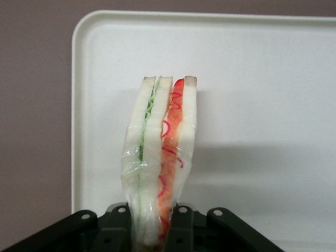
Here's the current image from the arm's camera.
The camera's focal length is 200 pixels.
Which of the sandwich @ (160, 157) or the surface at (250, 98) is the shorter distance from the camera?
The sandwich @ (160, 157).

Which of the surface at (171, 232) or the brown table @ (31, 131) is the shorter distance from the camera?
The surface at (171, 232).

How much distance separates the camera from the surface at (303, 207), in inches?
9.1 inches.

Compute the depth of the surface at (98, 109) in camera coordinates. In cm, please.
22.9 centimeters.

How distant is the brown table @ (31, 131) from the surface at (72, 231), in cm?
18.3 centimeters.

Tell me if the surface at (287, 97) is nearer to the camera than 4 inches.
No.

